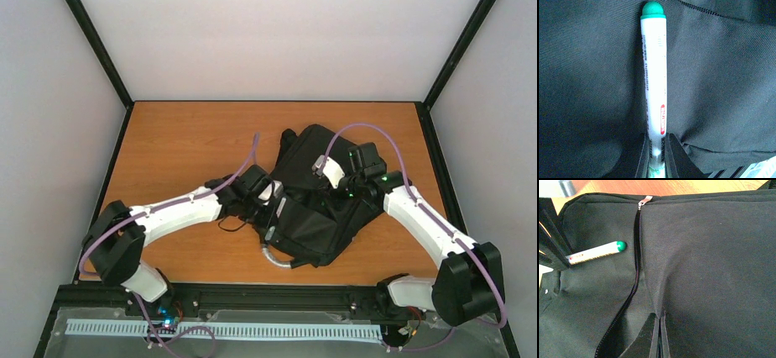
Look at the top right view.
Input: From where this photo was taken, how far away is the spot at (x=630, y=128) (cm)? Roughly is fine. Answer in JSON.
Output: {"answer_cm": 11}
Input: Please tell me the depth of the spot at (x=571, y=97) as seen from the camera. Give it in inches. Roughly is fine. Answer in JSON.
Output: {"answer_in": 3}
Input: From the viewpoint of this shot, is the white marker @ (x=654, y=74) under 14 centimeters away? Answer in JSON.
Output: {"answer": true}
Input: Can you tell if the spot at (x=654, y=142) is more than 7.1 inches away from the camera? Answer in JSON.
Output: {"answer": false}
